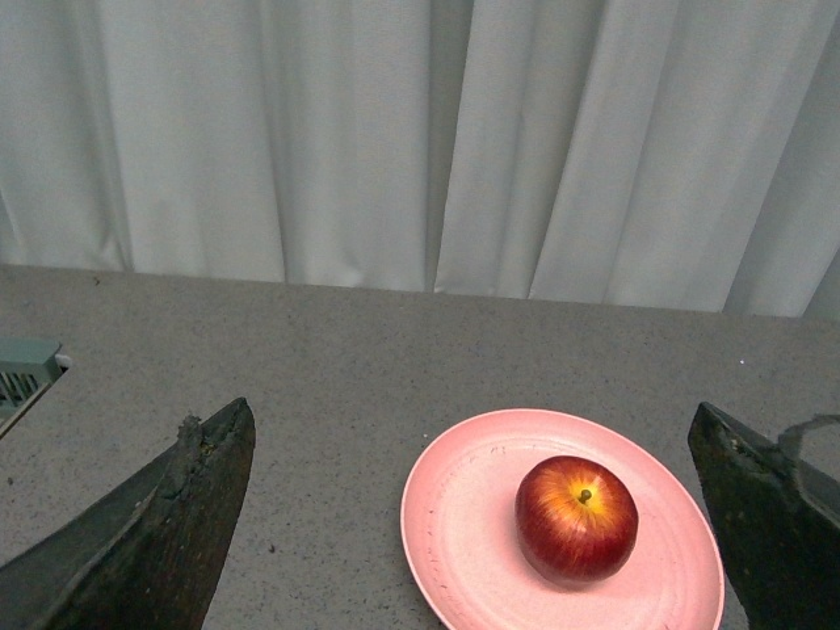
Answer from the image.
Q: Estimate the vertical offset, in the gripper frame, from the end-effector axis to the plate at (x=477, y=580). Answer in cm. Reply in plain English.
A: The up/down offset of the plate at (x=477, y=580) from the tool axis, in the tool frame, is 26.7 cm down.
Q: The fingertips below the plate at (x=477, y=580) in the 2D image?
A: No.
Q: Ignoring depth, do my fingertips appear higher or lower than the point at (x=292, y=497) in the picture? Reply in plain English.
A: The fingertips are higher in the picture.
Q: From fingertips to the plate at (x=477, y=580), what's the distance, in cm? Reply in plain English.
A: The Euclidean distance from the gripper fingertips to the plate at (x=477, y=580) is 30.4 cm.
